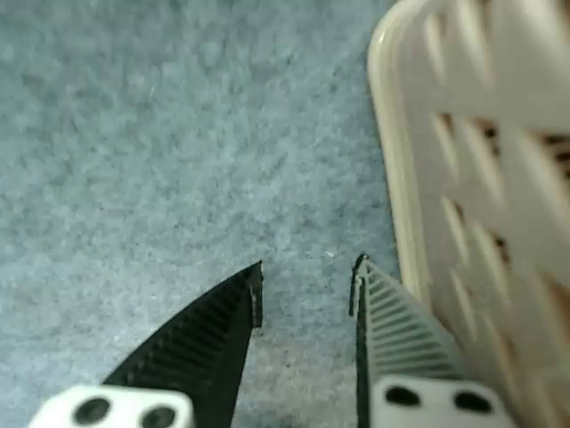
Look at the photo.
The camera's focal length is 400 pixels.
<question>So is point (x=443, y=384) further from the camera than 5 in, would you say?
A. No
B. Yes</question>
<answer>A. No</answer>
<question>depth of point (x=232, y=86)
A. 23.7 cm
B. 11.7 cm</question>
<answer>B. 11.7 cm</answer>
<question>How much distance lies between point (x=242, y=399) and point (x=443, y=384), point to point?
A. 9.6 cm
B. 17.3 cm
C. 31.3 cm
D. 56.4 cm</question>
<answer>A. 9.6 cm</answer>
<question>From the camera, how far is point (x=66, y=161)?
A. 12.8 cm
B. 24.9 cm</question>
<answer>A. 12.8 cm</answer>
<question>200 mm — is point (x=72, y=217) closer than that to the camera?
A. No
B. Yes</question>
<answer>B. Yes</answer>
